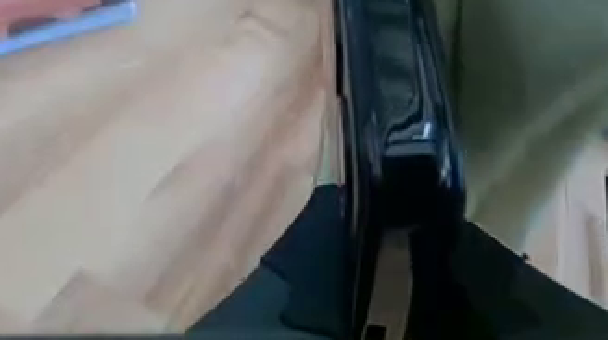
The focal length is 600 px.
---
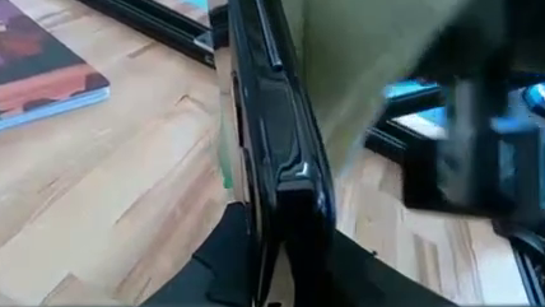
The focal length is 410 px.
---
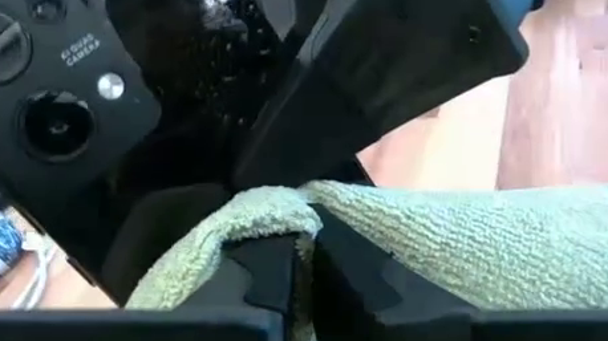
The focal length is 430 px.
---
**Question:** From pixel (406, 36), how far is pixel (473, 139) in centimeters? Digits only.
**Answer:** 21.1

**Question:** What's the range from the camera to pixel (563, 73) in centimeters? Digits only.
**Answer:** 33.1

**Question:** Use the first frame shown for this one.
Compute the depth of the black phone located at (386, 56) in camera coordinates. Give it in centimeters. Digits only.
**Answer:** 7.7

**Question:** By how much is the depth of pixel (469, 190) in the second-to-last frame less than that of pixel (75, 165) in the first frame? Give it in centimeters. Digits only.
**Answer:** 13.4

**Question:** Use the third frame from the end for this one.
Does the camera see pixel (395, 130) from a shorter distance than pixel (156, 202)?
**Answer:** Yes.

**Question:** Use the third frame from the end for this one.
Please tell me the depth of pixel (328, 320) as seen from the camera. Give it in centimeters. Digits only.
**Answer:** 6.4

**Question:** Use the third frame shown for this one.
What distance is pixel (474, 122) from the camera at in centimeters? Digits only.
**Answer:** 31.9

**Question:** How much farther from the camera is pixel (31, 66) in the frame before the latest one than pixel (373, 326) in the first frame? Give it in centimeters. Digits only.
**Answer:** 28.6

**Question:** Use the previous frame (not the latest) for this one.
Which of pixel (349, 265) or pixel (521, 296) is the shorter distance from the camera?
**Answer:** pixel (349, 265)

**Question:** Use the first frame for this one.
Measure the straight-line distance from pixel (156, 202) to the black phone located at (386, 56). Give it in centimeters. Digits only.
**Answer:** 24.3

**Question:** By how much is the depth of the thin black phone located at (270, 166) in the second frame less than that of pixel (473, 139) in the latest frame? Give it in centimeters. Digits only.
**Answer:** 23.4

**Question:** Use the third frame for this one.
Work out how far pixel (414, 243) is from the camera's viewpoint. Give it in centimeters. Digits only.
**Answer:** 9.5

